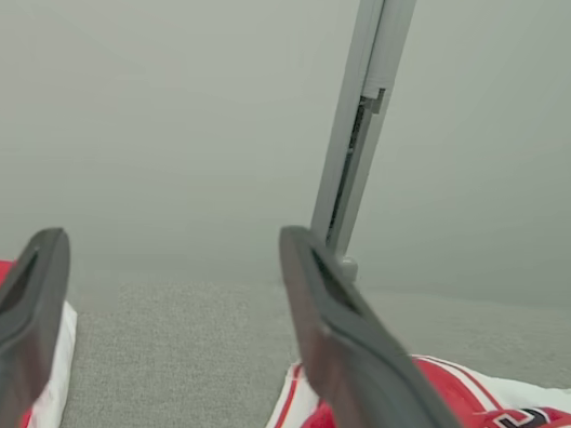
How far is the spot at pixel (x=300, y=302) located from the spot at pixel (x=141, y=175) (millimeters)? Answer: 662
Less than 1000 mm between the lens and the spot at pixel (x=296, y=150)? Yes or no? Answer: yes
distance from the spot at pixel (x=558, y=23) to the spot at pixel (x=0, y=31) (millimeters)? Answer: 727
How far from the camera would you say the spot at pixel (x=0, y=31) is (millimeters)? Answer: 604
